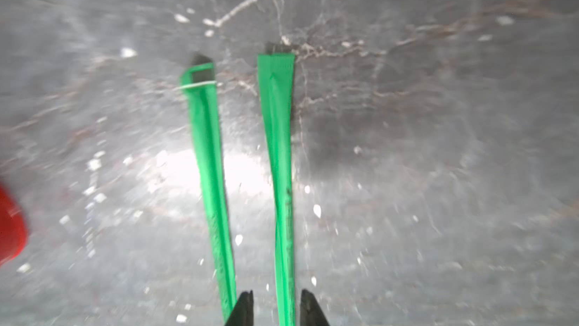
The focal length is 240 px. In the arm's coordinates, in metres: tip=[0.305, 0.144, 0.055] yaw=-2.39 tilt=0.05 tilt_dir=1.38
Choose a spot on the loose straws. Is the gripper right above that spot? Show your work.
Loose straws: pixel (281, 194)
Going straight down, the gripper lands at: (284, 223)
Gap right in the picture ~ -0.002 m
Gap up in the picture ~ 0.020 m
Picture right, in the arm's axes = (cos(yaw), sin(yaw)) = (cos(-2.39), sin(-2.39)) = (-0.731, -0.683)
Picture up, in the arm's axes = (-sin(yaw), cos(yaw)) = (0.683, -0.731)
Move = gap right * picture right + gap up * picture up = -0.002 * (-0.731, -0.683) + 0.020 * (0.683, -0.731) = (0.015, -0.013) m
Target = tip + move = (0.305, 0.144) + (0.015, -0.013) = (0.320, 0.131) m
Length of the move = sqrt(0.015**2 + (-0.013)**2) = 0.01985 m
Lined up (within 0.02 m)? 0.01985 < 0.02, so yes
